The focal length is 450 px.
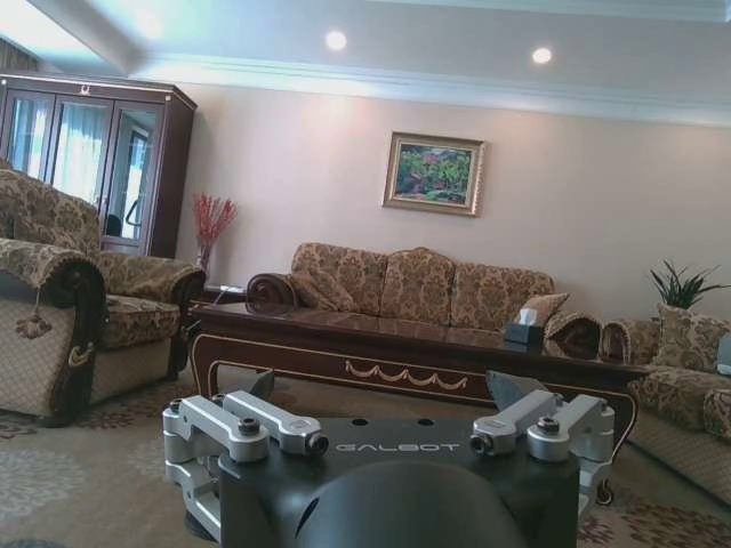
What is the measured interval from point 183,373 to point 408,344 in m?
1.58

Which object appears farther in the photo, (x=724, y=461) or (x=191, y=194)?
(x=191, y=194)

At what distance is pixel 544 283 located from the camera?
330.2cm

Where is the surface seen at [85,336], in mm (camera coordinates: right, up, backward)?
(-1038, -227, -1678)

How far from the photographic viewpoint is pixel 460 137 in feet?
12.12

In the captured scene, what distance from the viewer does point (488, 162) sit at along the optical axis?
3669 mm

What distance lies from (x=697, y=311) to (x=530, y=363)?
2.65m

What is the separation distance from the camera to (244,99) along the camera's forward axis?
152.51 inches

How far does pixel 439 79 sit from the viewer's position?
146.03 inches

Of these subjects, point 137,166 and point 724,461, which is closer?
point 724,461

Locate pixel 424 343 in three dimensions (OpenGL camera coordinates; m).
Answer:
(0.233, -0.239, -1.602)

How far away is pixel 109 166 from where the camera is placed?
3.54 metres

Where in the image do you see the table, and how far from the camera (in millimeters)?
(400, 349), 1630 millimeters

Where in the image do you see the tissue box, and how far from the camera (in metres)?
(525,328), 1.906 metres

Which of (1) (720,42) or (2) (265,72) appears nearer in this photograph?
(1) (720,42)

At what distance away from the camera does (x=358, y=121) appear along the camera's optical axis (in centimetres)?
377.7

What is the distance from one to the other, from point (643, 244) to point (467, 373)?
275.1 cm

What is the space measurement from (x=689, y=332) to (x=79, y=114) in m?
4.48

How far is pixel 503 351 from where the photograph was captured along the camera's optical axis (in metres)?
1.58
